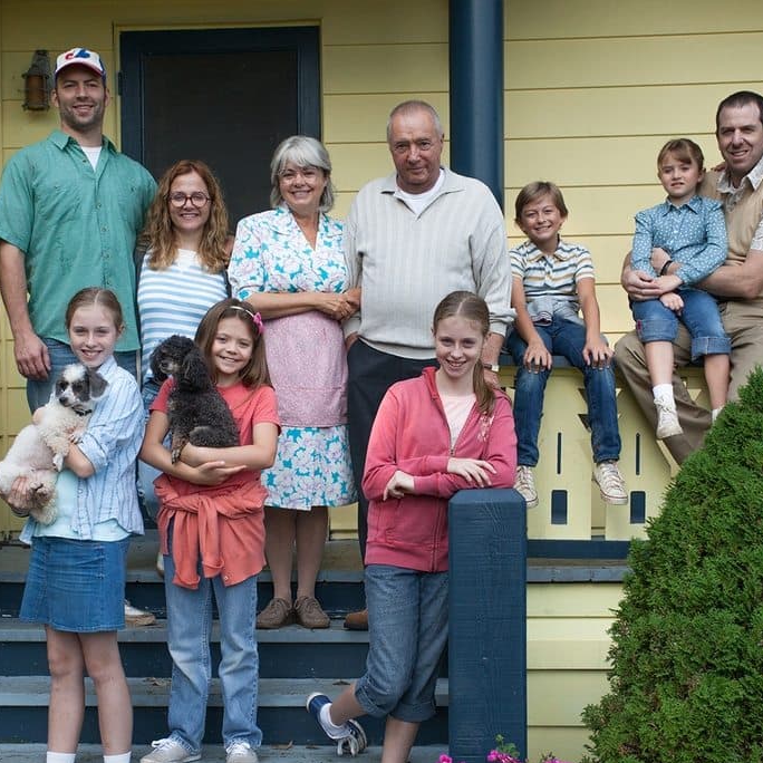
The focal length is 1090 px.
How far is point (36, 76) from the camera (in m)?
5.930
